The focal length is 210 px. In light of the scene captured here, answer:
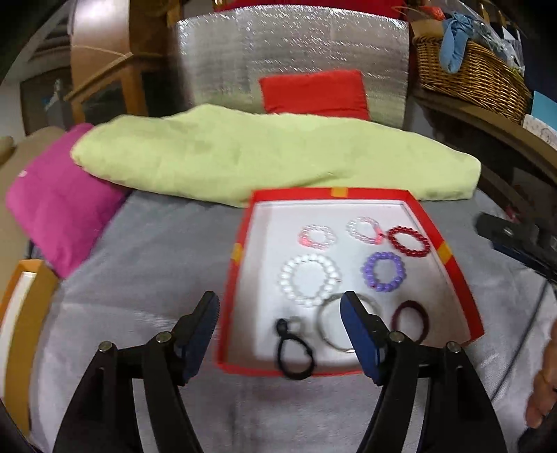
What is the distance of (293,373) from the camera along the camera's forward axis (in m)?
0.13

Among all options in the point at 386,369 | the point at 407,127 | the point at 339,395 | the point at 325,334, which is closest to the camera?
the point at 386,369

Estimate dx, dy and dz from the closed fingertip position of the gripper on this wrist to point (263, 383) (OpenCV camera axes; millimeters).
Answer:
(-12, 89, 23)

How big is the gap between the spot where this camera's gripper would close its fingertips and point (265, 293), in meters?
0.09

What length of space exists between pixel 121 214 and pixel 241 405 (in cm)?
39.7

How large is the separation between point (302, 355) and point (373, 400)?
78 millimetres

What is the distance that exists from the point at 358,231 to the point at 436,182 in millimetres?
220

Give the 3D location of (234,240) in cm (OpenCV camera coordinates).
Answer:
(-6.0, 0.3, 29.1)

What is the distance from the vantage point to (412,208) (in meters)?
0.29

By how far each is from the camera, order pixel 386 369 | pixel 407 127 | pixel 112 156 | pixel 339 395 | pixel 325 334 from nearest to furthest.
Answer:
1. pixel 386 369
2. pixel 339 395
3. pixel 325 334
4. pixel 112 156
5. pixel 407 127

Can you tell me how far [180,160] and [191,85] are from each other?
2.245ft

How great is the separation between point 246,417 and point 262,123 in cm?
51.3

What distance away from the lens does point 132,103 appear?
21.04 inches

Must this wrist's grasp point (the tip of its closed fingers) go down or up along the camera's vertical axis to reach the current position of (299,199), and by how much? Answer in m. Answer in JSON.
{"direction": "up", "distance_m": 0.097}

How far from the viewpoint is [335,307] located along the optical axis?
0.653 feet

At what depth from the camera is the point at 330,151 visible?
1.121 feet

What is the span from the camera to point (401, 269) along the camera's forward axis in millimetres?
219

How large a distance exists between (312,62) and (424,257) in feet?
2.68

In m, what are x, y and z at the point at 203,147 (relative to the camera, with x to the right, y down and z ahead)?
(-0.128, -0.158, 0.328)

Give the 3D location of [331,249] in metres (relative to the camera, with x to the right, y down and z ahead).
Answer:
(0.067, 0.013, 0.259)

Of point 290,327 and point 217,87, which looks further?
point 217,87

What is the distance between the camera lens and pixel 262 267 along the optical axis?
247 millimetres

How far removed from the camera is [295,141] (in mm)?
353

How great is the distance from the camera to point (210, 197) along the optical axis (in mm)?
335

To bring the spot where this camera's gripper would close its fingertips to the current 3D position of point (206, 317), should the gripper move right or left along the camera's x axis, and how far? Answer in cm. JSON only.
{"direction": "left", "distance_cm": 3.2}

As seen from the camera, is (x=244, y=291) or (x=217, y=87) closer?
(x=244, y=291)

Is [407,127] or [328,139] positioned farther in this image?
[407,127]
